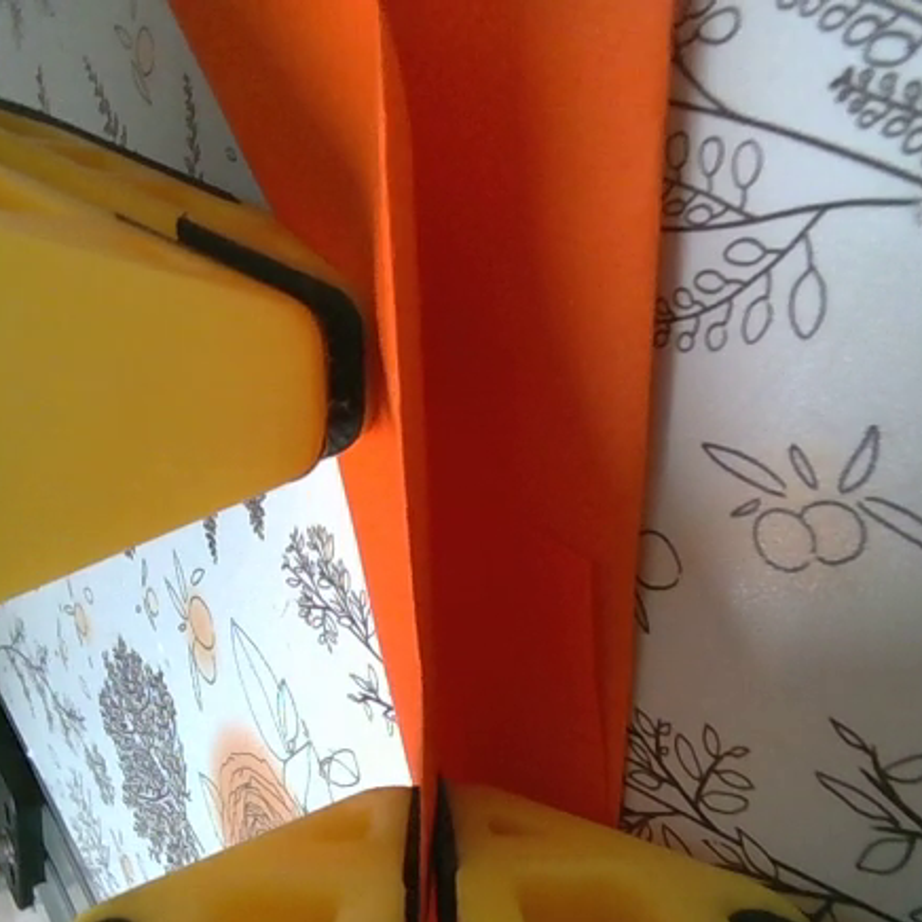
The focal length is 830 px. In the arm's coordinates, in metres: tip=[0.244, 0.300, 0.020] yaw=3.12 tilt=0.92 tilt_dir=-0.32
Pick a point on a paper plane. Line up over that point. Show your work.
Paper plane: pixel (529, 423)
Spot straight below the gripper: (491, 791)
Error right in the image ≈ 0.010 m
Error up in the image ≈ 0.045 m
Image right, in the arm's axes = (cos(yaw), sin(yaw)) = (cos(3.12), sin(3.12)) = (-1.000, 0.022)
Image up, in the arm's axes = (-sin(yaw), cos(yaw)) = (-0.022, -1.000)
Move = error right × image right + error up × image up = 0.010 × (-1.000, 0.022) + 0.045 × (-0.022, -1.000) = (-0.011, -0.045) m
New position = tip + move = (0.244, 0.300) + (-0.011, -0.045) = (0.233, 0.255) m
Length of the move = √((-0.011)² + (-0.045)²) = 0.046 m
Lined up to begin with (within 0.02 m)? 0.046 ≥ 0.02, so no
